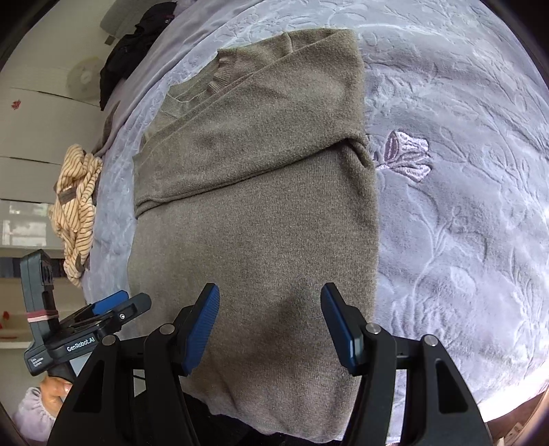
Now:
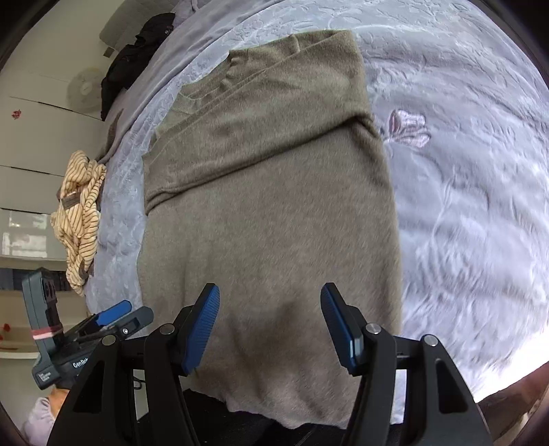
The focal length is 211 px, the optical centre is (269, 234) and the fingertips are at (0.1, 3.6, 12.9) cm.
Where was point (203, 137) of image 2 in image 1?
[188, 146]
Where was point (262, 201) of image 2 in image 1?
[240, 227]
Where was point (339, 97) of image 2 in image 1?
[330, 112]
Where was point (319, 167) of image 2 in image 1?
[301, 196]
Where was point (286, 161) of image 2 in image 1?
[267, 185]
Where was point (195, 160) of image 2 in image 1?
[179, 171]
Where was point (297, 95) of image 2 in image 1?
[284, 107]
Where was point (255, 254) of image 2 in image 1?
[229, 284]
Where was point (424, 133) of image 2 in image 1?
[425, 163]
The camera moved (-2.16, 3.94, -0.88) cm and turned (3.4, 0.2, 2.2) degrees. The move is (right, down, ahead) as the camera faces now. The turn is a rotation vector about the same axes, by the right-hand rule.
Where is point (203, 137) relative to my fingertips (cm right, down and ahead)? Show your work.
In image 1: (188, 146)
Lens distortion: too large to triangulate
Depth ≈ 27.0 cm
Right of the camera ≈ -9.4 cm
Down from the camera ≈ -13.9 cm
Offset = (right, down, depth) - fingertips = (-9.4, -13.9, 27.0) - (0.1, 3.6, 12.9) = (-9.5, -17.5, 14.1) cm
Between the fingers? no
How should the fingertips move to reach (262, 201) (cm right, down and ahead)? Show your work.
In image 1: (240, 227)
Lens distortion: small
With the camera's turn undone = (240, 227) rotated by (-3.4, -0.2, -2.2) degrees = (239, 241)
Disparity in y = 241 - 201 = 40 px
Pixels from centre = 241 - 234 = 7 px
Depth = (focal length · move down - pixels from centre · move ahead) / disparity = (211 · 3.94 - 7 · (-0.88)) / 40 = (831.34 - (-6.16)) / 40 = 837.5 / 40 = 20.9 cm
Right of the camera = (x - centre x) · depth / focal length = (262 - 269) · 20.9 / 211 = -0.7 cm
Down from the camera = (y - centre y) · depth / focal length = (201 - 234) · 20.9 / 211 = -3.3 cm
Offset = (right, down, depth) - fingertips = (-0.7, -3.3, 20.9) - (0.1, 3.6, 12.9) = (-0.8, -6.9, 8.0) cm
Between the fingers? no
